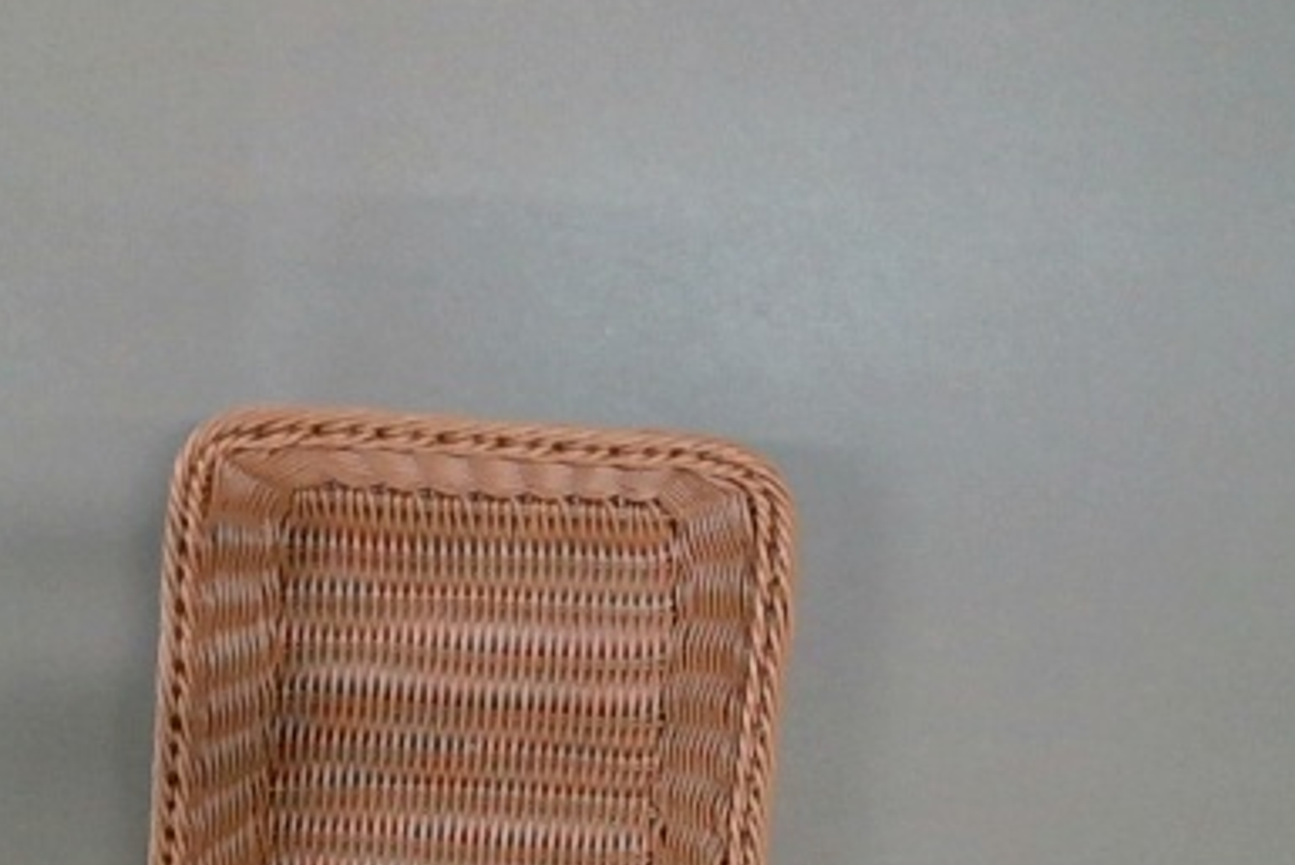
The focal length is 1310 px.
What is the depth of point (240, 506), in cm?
53.7
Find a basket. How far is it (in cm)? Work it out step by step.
Pixel: (472, 674)
Edges: (157, 819), (762, 852)
Span in pixels = √((762 - 157)² + (852 - 819)²) = 606 px
Actual span ≈ 24.2 cm
Depth = focal length · actual span / span in pixels = 1310 · 24.2 / 606 = 52.3 cm
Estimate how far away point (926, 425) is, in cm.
57.0
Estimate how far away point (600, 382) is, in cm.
56.5
